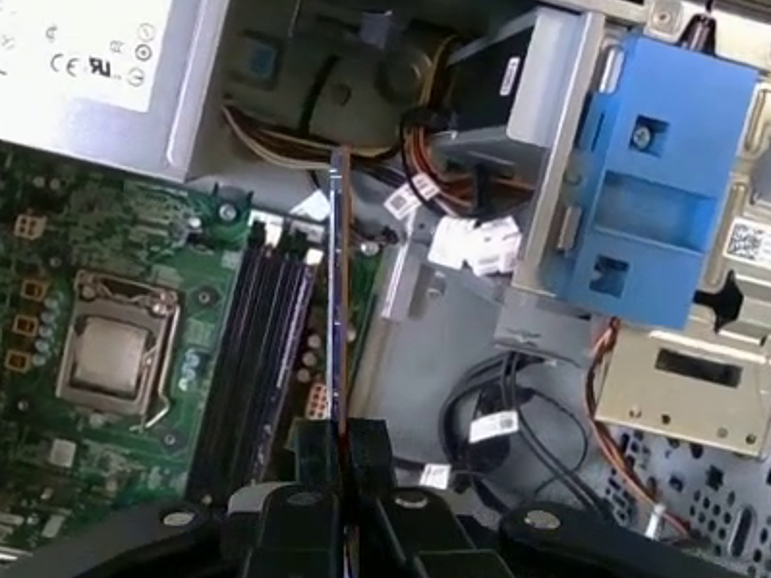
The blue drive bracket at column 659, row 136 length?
That's around 80 mm.
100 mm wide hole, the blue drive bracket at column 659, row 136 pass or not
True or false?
true
